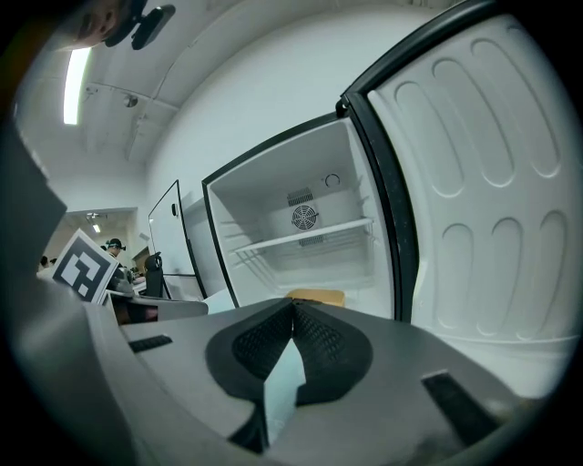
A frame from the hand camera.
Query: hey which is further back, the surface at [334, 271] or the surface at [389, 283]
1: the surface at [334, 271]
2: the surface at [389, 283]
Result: 1
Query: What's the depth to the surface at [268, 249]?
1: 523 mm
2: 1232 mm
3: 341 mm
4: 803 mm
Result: 1
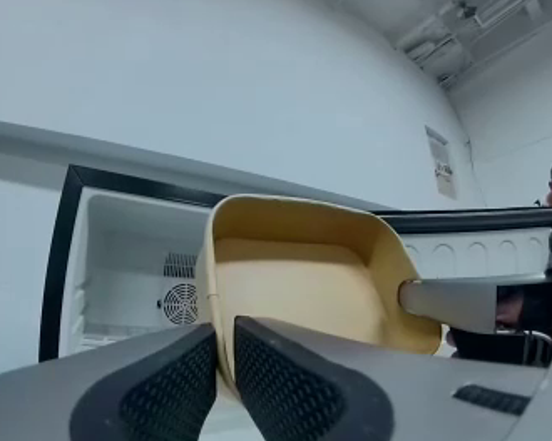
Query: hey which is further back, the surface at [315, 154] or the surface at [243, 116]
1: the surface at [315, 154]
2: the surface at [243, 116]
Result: 1
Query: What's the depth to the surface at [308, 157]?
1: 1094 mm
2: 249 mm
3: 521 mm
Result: 1
